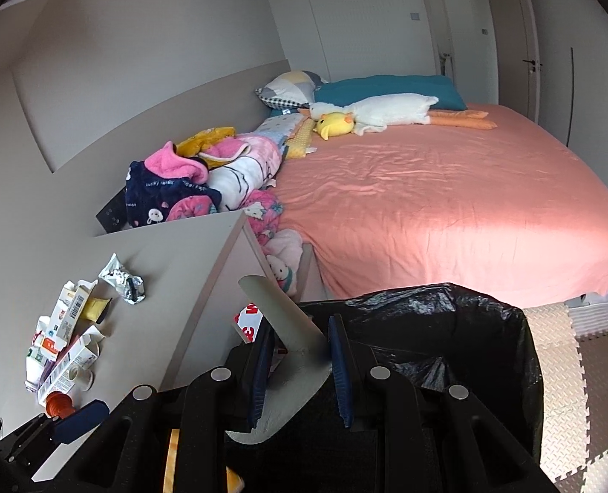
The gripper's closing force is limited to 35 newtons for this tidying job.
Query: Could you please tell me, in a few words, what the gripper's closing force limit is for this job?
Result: 35 newtons
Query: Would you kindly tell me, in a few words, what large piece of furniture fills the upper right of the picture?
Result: A bed
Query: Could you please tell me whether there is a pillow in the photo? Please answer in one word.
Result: Yes
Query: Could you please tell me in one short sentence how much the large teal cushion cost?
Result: I can't tell its price from the photo.
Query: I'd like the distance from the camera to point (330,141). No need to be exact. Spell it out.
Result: Fifty-one inches.
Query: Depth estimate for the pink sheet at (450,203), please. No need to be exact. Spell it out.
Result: Twenty-nine inches.
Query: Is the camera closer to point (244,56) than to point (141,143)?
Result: No.
